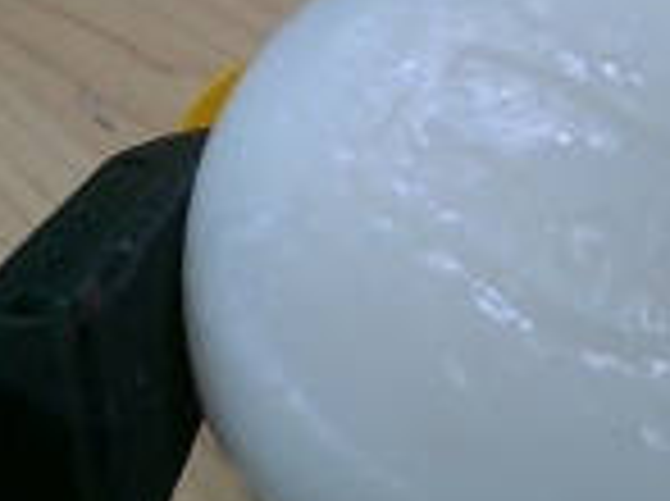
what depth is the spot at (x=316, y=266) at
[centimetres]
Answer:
Looks like 7.7cm.
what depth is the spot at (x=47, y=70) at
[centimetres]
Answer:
Depth: 26.3cm.
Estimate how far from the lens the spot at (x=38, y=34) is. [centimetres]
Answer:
Approximately 27.1cm.
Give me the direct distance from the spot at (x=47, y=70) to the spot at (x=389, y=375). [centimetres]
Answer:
I get 21.3cm.
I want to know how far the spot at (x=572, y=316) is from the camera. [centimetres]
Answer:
Depth: 7.1cm.
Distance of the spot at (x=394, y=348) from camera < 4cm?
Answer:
no
